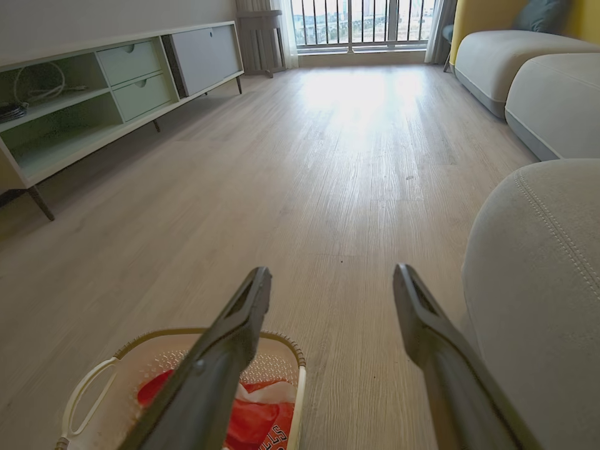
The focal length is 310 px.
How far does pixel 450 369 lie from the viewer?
2.78 inches

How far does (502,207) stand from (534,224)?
0.073 meters

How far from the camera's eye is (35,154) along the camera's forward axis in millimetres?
1260

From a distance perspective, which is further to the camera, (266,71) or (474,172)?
(266,71)

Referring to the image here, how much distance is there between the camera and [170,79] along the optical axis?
5.710ft

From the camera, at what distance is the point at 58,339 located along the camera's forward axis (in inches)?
29.07

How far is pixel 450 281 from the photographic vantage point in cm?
70.6

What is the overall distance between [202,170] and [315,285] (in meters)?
0.915

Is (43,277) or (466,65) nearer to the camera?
(43,277)

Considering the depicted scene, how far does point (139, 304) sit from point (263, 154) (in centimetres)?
91.9

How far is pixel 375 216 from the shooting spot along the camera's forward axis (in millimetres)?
964

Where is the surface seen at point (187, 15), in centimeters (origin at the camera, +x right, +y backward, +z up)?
(-86.1, -240.5, 160.9)

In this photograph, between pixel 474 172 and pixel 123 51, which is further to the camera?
pixel 123 51

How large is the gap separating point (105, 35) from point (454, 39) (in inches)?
95.44

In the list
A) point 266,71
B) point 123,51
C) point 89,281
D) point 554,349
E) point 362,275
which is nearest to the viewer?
point 554,349

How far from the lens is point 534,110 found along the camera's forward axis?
1080 mm

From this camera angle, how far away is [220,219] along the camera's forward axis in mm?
1067

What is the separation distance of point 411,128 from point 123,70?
1.400m

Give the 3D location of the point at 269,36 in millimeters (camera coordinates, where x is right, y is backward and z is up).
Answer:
(-302, -3126, 1906)

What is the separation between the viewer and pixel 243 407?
484 mm

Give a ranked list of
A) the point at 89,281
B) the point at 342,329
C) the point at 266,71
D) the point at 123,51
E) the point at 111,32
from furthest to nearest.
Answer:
the point at 266,71 → the point at 111,32 → the point at 123,51 → the point at 89,281 → the point at 342,329

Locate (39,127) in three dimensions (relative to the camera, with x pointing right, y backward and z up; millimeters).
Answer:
(-1179, -1465, 443)

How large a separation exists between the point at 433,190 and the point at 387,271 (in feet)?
1.472
